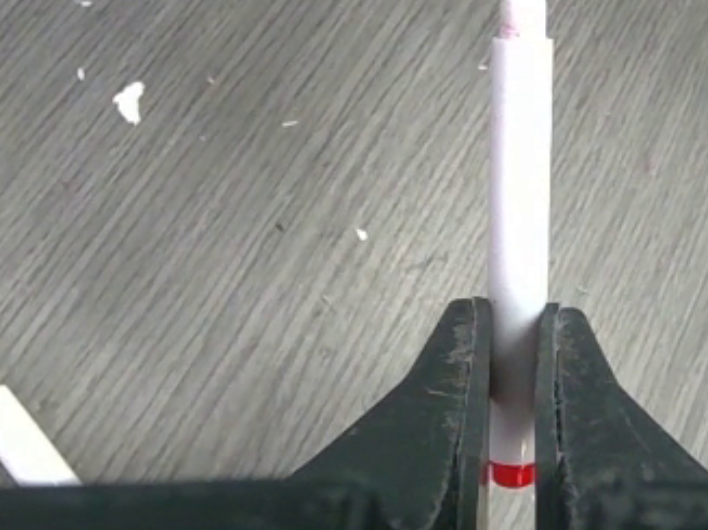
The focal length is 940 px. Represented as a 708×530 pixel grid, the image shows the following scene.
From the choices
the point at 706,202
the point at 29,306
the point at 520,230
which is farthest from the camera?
the point at 706,202

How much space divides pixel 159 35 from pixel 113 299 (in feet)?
0.218

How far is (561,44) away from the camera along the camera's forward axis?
0.264 metres

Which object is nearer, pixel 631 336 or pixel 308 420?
pixel 308 420

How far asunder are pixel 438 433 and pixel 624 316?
0.168 metres

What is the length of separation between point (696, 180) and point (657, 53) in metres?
0.042

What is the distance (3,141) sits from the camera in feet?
0.732

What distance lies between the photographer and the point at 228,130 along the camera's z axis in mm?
235

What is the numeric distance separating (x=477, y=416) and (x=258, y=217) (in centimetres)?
14.0

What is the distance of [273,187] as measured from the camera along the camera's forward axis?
234 millimetres

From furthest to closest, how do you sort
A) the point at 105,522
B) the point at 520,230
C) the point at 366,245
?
1. the point at 366,245
2. the point at 520,230
3. the point at 105,522

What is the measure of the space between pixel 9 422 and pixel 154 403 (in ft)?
0.093

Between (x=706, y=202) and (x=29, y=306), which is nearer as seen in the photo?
(x=29, y=306)

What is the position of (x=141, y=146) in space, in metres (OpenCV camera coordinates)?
(-0.048, -0.028, 0.230)

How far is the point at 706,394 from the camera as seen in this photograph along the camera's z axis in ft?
0.807

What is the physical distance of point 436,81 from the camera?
25.2 centimetres

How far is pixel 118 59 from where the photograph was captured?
0.234m

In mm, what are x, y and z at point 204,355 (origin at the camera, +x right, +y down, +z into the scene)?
(-32, 20, 221)

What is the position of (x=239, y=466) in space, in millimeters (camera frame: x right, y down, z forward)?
(-24, 44, 216)

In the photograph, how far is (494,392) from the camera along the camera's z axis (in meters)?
0.103

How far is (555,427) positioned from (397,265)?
14.5 cm

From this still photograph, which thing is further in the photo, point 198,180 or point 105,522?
point 198,180

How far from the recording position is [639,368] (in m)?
0.244
